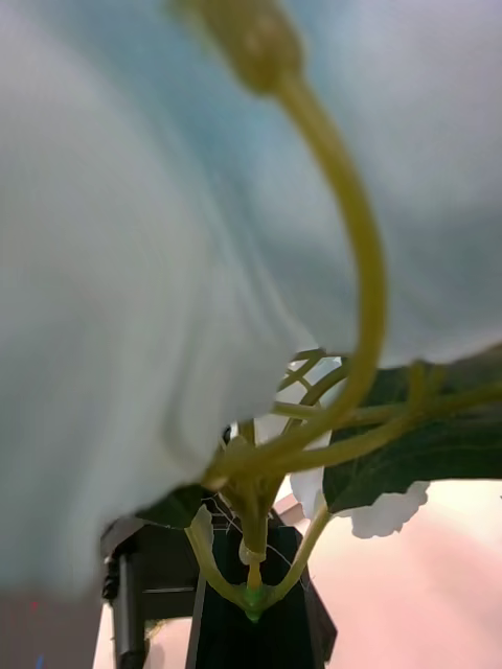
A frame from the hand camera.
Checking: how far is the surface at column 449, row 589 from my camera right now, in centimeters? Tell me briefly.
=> 39.6cm or so.
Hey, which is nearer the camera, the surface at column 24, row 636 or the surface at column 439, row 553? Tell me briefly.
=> The surface at column 439, row 553, it seems.
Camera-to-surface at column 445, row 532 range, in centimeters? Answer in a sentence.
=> It's 45.0cm away.
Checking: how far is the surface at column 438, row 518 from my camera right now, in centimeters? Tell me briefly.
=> 46.8cm.
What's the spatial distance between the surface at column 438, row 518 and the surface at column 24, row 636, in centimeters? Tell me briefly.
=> Best guess: 204.1cm.
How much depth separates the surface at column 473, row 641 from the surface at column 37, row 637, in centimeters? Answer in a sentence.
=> It's 135.1cm deeper.
